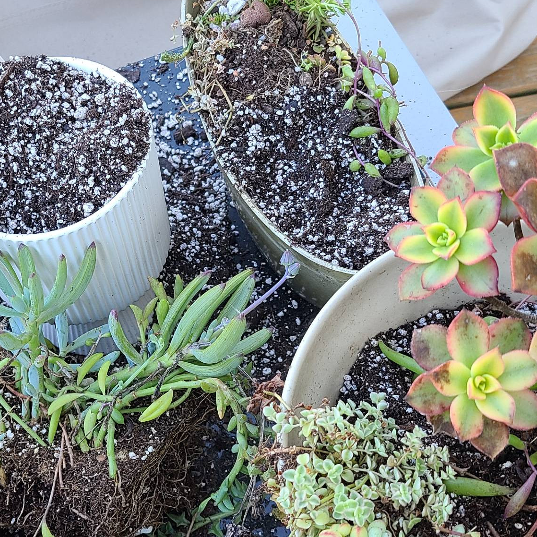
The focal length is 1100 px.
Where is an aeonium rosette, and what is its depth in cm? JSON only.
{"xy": [476, 379], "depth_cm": 50.9}
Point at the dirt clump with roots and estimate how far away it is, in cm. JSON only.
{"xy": [32, 472], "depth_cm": 65.9}
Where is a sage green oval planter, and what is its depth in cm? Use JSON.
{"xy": [415, 96], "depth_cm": 83.3}
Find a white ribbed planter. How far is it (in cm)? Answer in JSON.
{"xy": [105, 228], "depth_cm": 65.5}
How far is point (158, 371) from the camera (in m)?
0.642
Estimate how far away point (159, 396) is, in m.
0.639
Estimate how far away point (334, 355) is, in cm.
62.2
